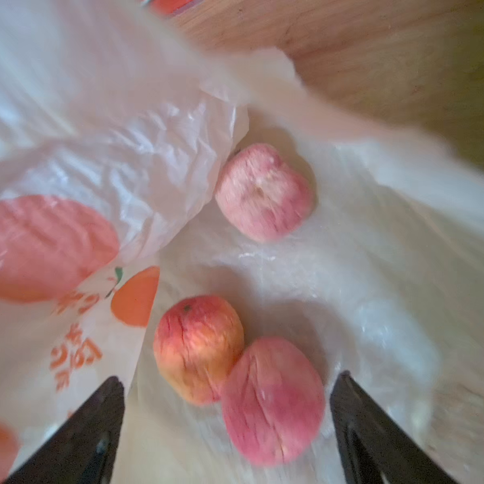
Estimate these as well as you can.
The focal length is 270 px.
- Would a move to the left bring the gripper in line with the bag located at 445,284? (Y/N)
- N
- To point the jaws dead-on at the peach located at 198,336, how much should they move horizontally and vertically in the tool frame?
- 23 mm to the left, then 56 mm down
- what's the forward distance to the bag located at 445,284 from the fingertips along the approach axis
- About 71 mm
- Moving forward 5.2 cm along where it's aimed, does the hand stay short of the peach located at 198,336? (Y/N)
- Y
